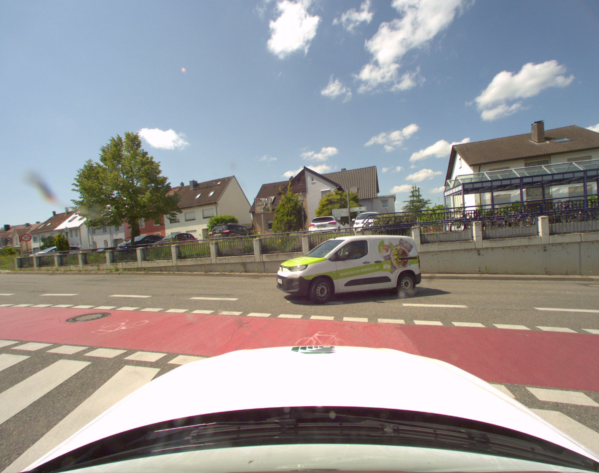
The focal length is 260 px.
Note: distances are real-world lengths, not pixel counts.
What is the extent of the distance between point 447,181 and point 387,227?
649 centimetres

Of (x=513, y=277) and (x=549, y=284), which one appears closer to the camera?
(x=549, y=284)

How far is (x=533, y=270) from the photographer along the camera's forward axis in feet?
35.5

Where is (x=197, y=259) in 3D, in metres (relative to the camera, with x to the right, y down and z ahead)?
(-5.51, 1.23, 14.62)

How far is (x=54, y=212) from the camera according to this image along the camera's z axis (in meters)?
70.7

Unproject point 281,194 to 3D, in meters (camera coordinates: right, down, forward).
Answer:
(-2.28, -5.36, 35.16)

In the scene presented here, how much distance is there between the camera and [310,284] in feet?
22.5

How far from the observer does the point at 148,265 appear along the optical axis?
51.3 ft

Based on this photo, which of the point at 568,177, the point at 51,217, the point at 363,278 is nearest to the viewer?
the point at 363,278

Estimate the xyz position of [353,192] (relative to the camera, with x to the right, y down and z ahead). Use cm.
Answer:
(577, -462, 2821)

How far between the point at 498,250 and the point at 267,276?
412 inches

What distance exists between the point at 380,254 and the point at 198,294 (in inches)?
230

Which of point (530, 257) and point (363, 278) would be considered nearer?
point (363, 278)

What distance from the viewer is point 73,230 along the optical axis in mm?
57722

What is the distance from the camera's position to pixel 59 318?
19.5ft

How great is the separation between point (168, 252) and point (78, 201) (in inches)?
305

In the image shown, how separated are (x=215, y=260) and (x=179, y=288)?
4.27 metres

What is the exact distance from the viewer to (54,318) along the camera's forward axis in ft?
19.5

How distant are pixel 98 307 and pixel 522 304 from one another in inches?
422

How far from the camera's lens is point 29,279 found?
16.0 m

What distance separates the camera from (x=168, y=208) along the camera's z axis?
18925mm

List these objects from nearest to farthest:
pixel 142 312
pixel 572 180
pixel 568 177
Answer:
1. pixel 142 312
2. pixel 568 177
3. pixel 572 180

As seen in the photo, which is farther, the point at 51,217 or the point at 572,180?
the point at 51,217
